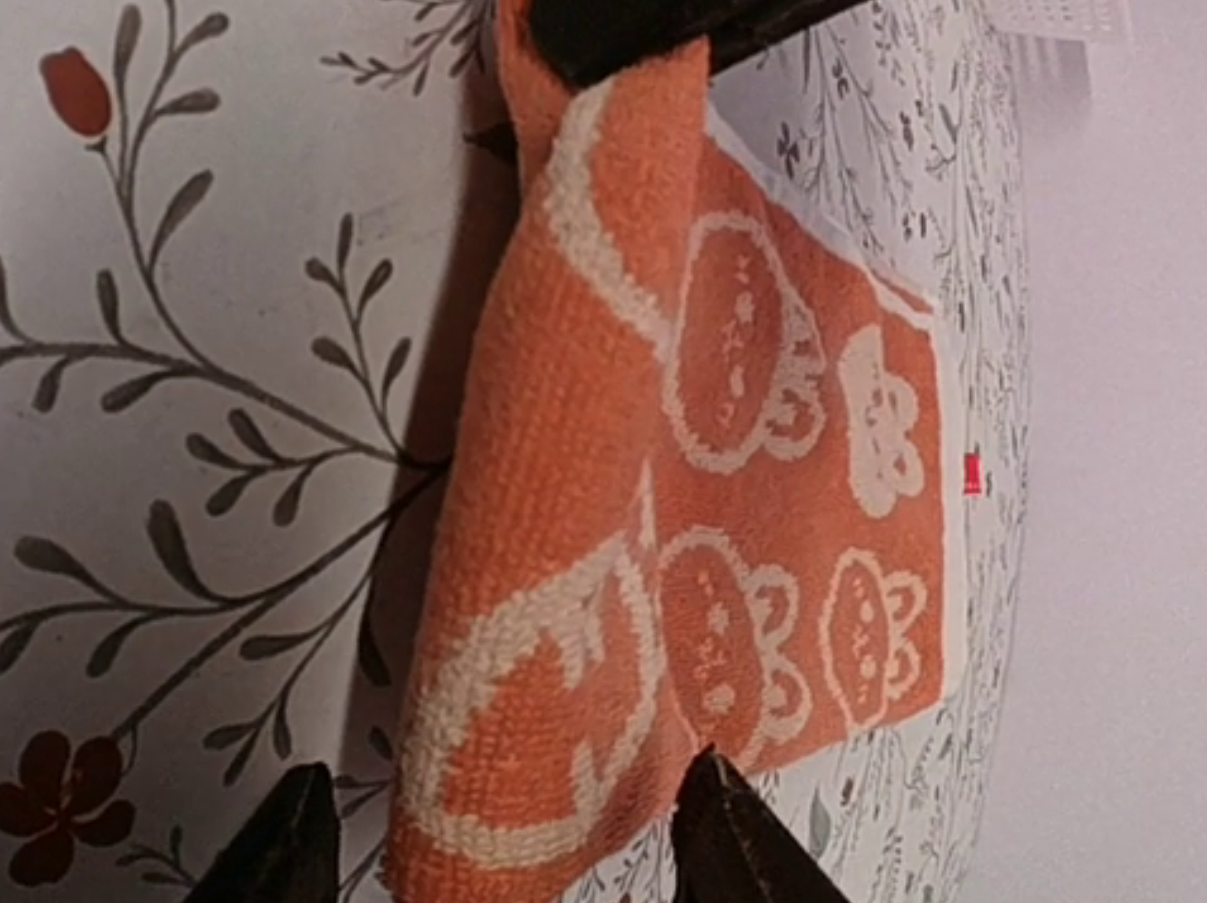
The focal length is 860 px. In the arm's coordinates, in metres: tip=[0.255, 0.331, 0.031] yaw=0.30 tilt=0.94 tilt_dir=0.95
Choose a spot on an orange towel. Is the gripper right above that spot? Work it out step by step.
Orange towel: at (692, 534)
Where the gripper would land: (508, 798)
Error right in the image ≈ 0.058 m
Error up in the image ≈ 0.025 m
Image right, in the arm's axes = (cos(yaw), sin(yaw)) = (cos(0.30), sin(0.30)) = (0.955, 0.296)
Image up, in the arm's axes = (-sin(yaw), cos(yaw)) = (-0.296, 0.955)
Move = error right × image right + error up × image up = 0.058 × (0.955, 0.296) + 0.025 × (-0.296, 0.955) = (0.048, 0.041) m
Goal = tip + move = (0.255, 0.331) + (0.048, 0.041) = (0.303, 0.372) m
Length of the move = √(0.048² + 0.041²) = 0.063 m
Lined up (within 0.02 m)? 0.063 ≥ 0.02, so no
